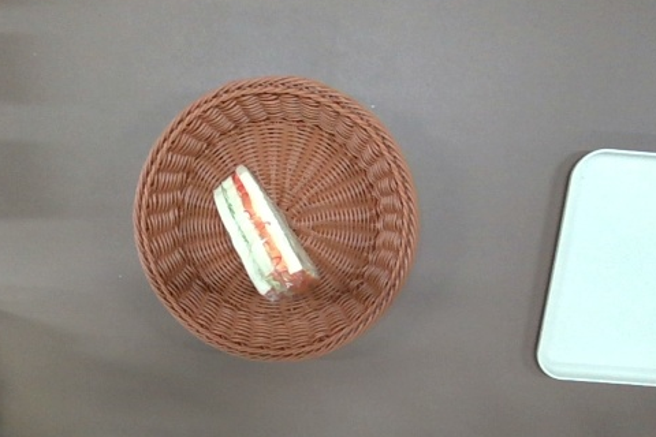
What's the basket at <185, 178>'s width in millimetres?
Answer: Edge to edge, the basket at <185, 178> spans 291 mm.
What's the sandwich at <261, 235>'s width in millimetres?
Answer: Edge to edge, the sandwich at <261, 235> spans 56 mm.
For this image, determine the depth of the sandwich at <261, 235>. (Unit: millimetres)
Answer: From the viewpoint of this photo, the sandwich at <261, 235> is 502 mm away.
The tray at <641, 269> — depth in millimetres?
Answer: The picture puts the tray at <641, 269> at a depth of 599 mm.
